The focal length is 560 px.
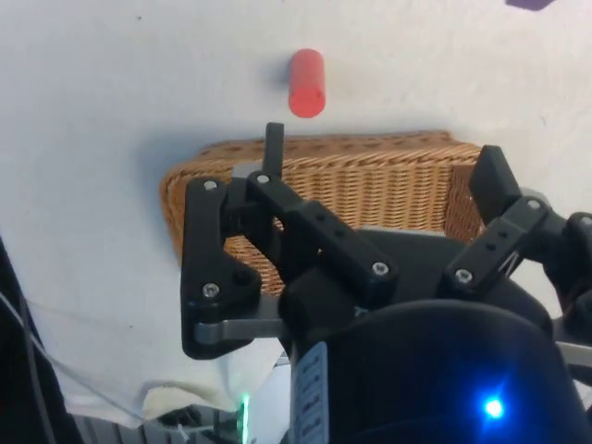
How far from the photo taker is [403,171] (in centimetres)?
53.9

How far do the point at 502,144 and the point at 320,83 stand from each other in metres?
0.207

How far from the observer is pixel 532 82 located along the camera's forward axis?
0.491m

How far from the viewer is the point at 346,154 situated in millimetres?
468

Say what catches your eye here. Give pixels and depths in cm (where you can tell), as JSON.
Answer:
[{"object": "block", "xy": [533, 5]}, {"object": "basket", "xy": [370, 191], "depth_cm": 55.5}]

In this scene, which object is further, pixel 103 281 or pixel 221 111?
pixel 103 281

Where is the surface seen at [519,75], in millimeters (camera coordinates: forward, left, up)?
(486, -190, 134)

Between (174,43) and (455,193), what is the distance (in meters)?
0.293

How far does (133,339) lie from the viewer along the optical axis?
73.9 cm

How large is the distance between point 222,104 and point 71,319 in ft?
1.226

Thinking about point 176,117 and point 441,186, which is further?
point 441,186

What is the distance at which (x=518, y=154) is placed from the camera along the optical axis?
543 millimetres

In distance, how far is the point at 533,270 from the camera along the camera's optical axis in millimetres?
655

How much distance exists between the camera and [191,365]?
78.3 centimetres

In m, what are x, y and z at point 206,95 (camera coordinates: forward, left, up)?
(0.494, 0.080, 0.119)

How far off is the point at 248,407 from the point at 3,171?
489mm

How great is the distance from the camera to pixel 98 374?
2.603ft

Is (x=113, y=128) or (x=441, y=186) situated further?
(x=441, y=186)
